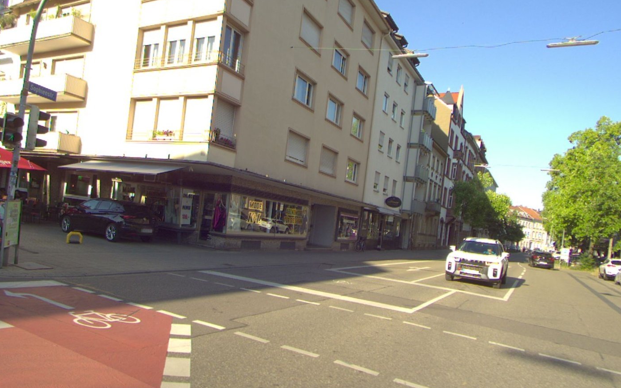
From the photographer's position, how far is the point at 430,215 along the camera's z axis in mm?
46575

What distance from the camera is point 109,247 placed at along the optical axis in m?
13.5

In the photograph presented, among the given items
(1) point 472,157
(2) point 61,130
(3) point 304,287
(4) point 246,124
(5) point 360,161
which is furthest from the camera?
(1) point 472,157

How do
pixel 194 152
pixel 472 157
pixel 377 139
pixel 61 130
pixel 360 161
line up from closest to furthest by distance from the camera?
pixel 194 152 → pixel 61 130 → pixel 360 161 → pixel 377 139 → pixel 472 157

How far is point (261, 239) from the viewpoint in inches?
751

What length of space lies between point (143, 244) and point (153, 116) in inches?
193

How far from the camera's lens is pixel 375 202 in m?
32.3

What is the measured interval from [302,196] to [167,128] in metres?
7.89

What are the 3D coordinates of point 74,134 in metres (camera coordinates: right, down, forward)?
(-12.24, -2.99, 22.00)

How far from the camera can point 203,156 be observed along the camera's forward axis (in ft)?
51.0

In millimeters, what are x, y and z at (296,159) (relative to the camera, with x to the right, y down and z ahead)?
(-703, -1628, 21699)

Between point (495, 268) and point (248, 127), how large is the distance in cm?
1041

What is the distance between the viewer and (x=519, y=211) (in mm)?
64635

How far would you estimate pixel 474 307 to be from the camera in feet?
35.5

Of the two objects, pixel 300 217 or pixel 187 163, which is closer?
pixel 187 163

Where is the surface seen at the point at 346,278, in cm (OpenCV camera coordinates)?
(112, 258, 1392)

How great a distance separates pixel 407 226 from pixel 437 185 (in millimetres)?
10917

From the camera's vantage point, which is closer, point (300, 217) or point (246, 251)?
point (246, 251)

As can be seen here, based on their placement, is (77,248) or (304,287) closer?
(304,287)

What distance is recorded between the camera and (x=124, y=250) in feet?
43.6

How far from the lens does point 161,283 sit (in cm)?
863

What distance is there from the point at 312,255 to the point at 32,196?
15.2m

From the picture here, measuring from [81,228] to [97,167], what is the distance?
2321 millimetres
